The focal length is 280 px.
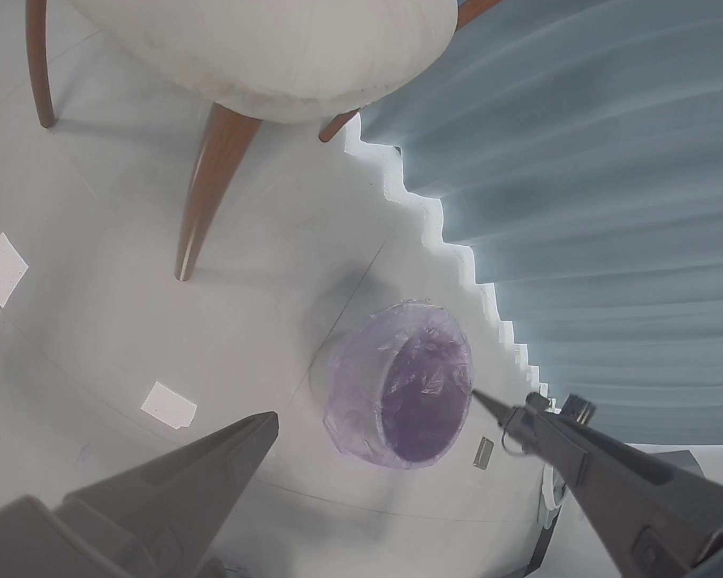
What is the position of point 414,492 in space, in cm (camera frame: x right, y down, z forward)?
(13.5, 58.4, 67.0)

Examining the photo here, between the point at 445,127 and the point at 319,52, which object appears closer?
the point at 319,52

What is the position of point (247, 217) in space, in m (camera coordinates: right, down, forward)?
(-0.232, -0.143, 0.537)

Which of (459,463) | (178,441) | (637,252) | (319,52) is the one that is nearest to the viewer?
(319,52)

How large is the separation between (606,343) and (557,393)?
1.877 ft

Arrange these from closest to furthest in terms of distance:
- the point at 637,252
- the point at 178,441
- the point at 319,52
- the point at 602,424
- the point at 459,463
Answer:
the point at 319,52 < the point at 178,441 < the point at 637,252 < the point at 459,463 < the point at 602,424

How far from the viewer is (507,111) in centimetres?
48.2

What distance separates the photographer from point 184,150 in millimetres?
469

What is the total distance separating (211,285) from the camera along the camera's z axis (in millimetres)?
482

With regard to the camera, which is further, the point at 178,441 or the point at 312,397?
the point at 312,397

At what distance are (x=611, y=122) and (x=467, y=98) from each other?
0.30 meters

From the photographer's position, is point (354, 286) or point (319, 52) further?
point (354, 286)

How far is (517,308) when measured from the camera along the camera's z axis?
3.001ft

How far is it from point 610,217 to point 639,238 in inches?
4.34

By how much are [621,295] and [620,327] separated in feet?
0.52

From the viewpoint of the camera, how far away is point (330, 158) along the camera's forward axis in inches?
26.23

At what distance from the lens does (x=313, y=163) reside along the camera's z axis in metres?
0.64

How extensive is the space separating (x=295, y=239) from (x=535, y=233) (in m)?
0.63

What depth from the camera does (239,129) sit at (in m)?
0.12

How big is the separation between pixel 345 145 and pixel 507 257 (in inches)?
24.34

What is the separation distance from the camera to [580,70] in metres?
0.33

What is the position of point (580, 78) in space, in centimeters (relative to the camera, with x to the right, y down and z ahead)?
(40.3, -40.8, 33.8)

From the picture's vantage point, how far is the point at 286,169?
23.46 inches
